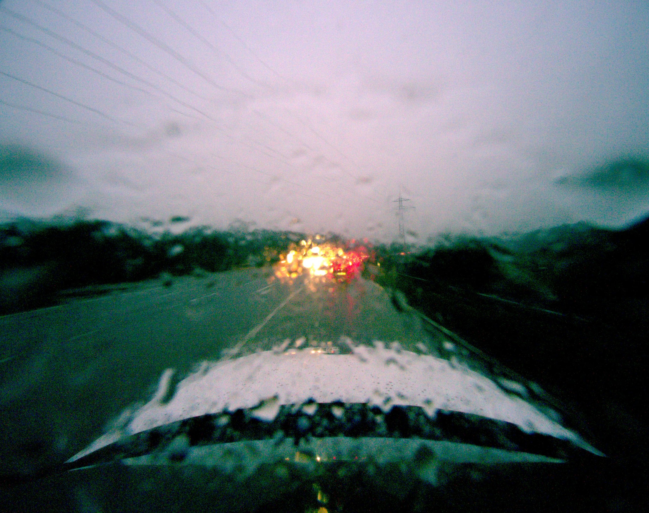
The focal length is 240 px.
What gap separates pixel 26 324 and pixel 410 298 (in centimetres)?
1025

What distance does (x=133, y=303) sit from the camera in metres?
8.38

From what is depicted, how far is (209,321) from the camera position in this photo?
583 centimetres

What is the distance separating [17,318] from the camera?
6790mm

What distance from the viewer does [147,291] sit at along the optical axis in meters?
11.5

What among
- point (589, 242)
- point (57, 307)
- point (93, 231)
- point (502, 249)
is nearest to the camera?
point (57, 307)

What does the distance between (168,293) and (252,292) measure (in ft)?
11.2

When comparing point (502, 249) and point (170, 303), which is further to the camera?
point (502, 249)

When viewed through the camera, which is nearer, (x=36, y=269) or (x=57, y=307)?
(x=57, y=307)

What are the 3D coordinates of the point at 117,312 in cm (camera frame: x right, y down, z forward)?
(-598, 161, 686)

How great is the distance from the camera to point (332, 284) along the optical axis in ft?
44.9

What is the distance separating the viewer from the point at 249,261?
34123 mm

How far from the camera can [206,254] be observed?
84.6 feet

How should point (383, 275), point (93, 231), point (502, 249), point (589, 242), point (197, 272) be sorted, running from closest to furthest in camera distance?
1. point (502, 249)
2. point (383, 275)
3. point (197, 272)
4. point (589, 242)
5. point (93, 231)

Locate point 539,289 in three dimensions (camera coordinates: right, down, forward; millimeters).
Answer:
(7756, 1259, 8939)

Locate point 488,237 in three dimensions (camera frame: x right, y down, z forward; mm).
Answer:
(8922, -976, 13576)

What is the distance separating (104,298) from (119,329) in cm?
590

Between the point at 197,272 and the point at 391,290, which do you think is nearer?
the point at 391,290

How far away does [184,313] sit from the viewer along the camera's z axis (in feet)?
22.1

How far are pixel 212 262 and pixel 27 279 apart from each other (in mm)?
13743

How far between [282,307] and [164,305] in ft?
12.9

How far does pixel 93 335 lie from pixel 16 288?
15453 millimetres

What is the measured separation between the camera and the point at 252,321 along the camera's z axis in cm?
568
